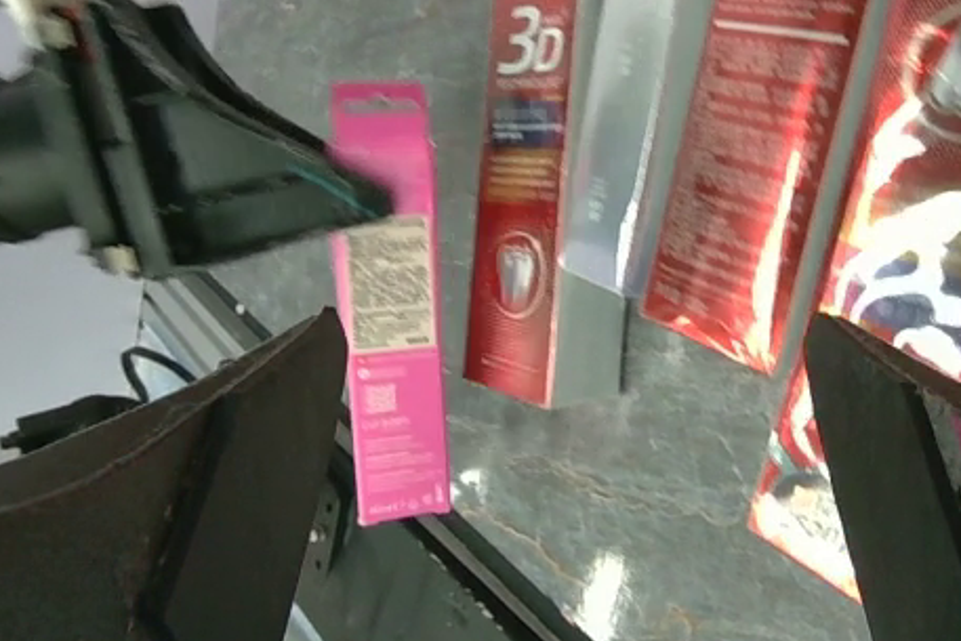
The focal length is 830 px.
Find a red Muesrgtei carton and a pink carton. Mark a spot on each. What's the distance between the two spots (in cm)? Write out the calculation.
Red Muesrgtei carton: at (543, 328), depth ≈ 32.1 cm
Pink carton: at (385, 261), depth ≈ 31.8 cm
Gap across the image ≈ 6.6 cm
Depth gap = 32.1 - 31.8 = 0.3 cm
Total distance = √(gap across the image² + depth gap²) = √(6.6² + 0.3²) = 6.6 cm
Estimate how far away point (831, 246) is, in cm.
23.3
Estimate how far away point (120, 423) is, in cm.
9.6
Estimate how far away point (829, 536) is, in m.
0.233
